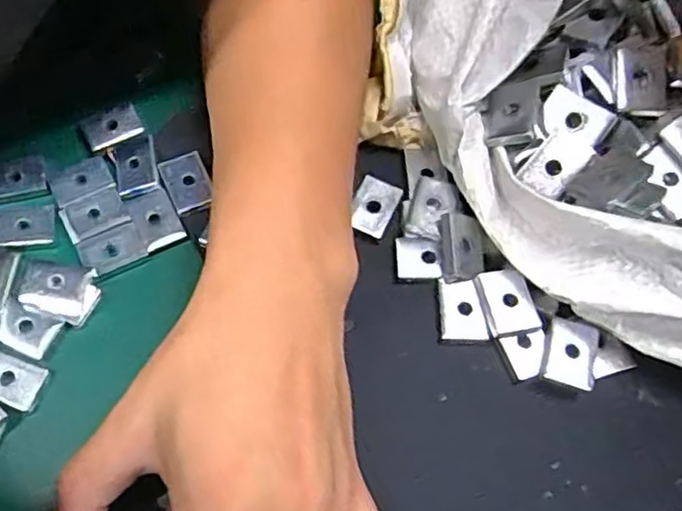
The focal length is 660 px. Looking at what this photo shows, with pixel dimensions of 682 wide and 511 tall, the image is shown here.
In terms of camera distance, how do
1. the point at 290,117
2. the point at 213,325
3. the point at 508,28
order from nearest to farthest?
the point at 213,325
the point at 290,117
the point at 508,28

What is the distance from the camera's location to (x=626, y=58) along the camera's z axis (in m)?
0.293

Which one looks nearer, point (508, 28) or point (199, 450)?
point (199, 450)

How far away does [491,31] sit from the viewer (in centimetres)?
28.9

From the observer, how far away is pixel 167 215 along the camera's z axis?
11.79 inches

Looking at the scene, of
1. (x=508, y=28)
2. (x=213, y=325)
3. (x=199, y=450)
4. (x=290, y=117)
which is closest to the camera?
(x=199, y=450)

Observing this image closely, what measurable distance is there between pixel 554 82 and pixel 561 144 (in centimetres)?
2.8

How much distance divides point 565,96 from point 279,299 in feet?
0.503

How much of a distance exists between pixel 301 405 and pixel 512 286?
11.8cm

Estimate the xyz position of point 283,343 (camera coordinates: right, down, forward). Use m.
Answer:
(-0.019, 0.030, 0.222)

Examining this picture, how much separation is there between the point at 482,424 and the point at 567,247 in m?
0.080

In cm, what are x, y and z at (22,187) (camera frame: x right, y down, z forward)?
(-14.8, -3.2, 29.9)

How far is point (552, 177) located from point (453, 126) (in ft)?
0.151

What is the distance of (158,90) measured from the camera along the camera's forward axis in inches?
12.88

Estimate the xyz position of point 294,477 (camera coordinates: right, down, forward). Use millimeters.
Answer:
(-14, 69, 201)

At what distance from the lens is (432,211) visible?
11.86 inches

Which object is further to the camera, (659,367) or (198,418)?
(659,367)

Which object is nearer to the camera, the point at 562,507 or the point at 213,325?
the point at 213,325

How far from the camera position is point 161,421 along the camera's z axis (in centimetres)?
20.8

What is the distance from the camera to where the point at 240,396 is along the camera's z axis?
0.205 metres

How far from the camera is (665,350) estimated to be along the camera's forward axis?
27.5 centimetres

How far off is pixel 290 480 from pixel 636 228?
163 millimetres

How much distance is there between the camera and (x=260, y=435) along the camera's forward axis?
20.0 centimetres
